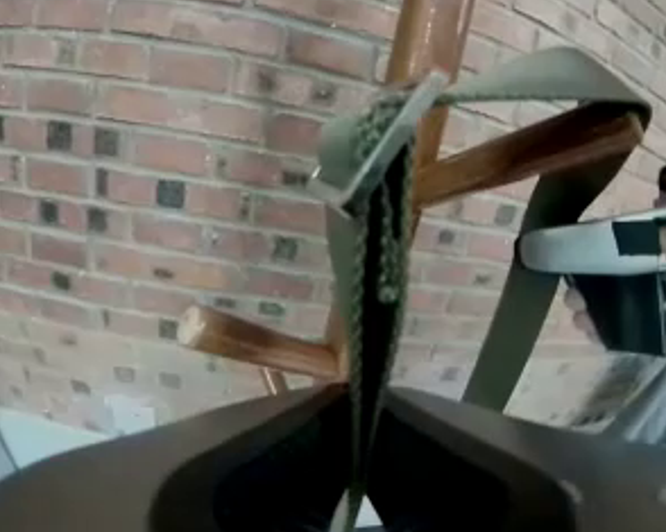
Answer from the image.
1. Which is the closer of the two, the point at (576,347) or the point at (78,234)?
point at (78,234)
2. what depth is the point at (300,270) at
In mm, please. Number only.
537
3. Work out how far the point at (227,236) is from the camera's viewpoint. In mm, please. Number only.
497
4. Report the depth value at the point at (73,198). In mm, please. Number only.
436
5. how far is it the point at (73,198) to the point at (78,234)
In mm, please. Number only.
57
